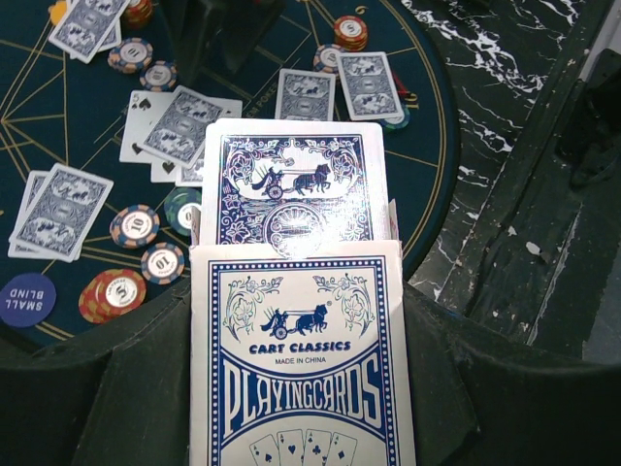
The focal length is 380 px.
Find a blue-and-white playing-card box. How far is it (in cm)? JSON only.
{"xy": [301, 361], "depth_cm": 11.1}
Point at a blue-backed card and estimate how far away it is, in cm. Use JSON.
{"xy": [294, 186], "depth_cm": 13.4}
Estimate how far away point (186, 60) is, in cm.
32.9
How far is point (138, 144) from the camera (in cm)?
39.4
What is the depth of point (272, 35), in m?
0.459
